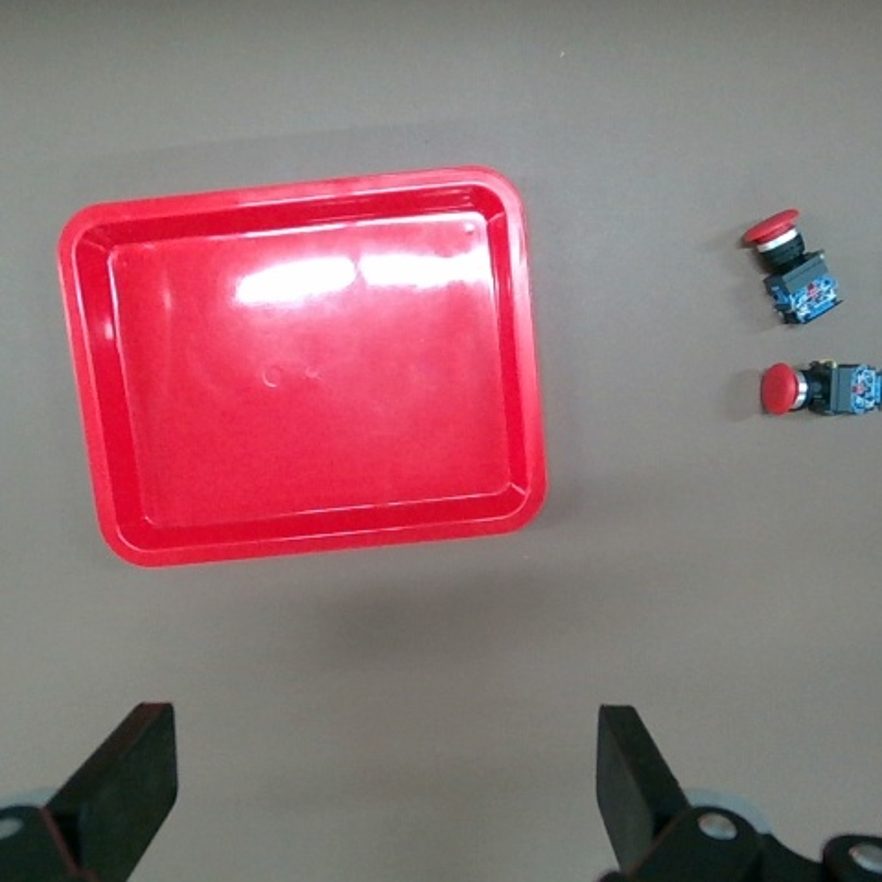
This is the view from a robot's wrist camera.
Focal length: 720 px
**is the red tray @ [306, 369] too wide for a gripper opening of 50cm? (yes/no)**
no

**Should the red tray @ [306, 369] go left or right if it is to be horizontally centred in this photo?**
right

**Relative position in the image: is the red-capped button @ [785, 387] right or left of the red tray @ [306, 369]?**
right

